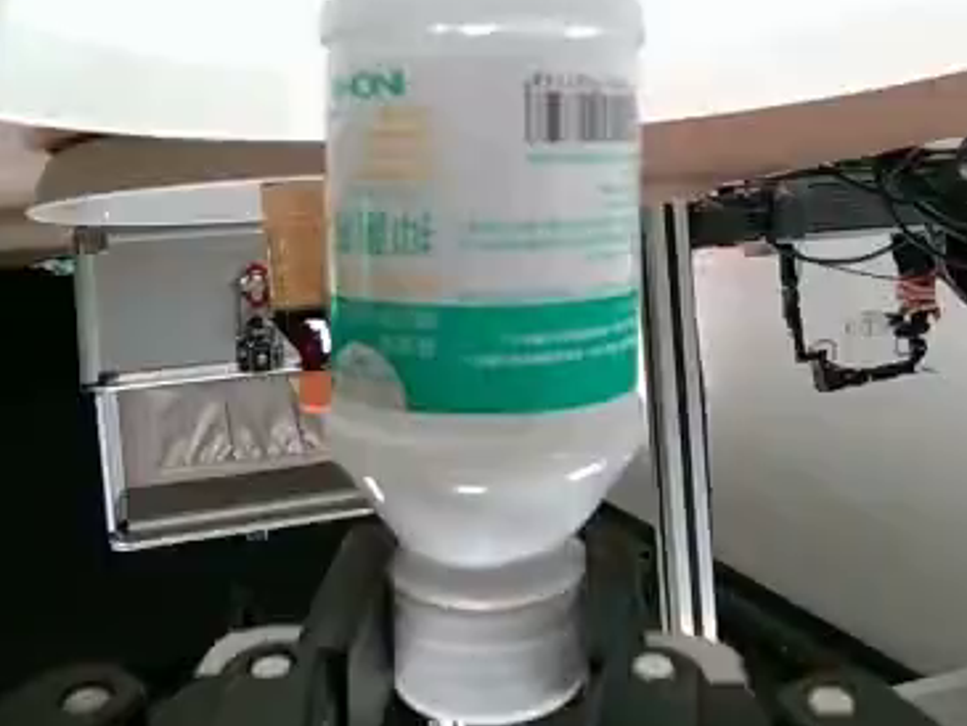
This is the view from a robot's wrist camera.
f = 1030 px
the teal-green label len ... 3.9cm
